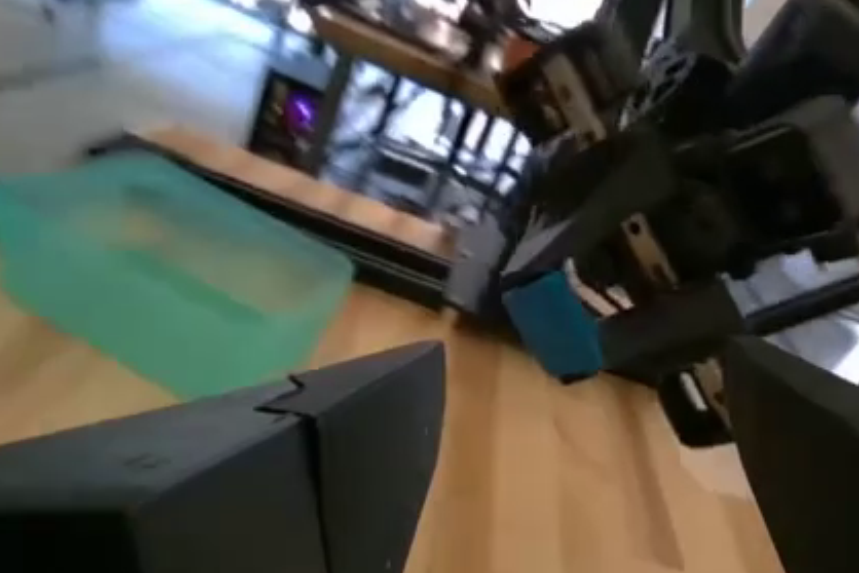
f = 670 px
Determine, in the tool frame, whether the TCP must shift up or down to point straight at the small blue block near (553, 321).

Down.

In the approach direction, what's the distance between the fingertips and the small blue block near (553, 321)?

9.1 centimetres.

